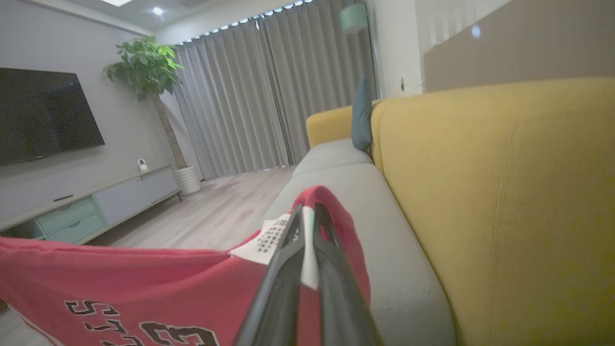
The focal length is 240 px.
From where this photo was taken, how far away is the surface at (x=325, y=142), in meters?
It's 2.740 meters away.
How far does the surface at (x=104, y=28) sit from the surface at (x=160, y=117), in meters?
~1.139 meters
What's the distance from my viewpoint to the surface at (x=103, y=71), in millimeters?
Approximately 2561 millimeters.
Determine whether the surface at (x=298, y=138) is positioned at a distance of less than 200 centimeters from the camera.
Nope.
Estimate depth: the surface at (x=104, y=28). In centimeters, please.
263.4 centimeters, roughly.
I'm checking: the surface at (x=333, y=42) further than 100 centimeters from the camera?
Yep.
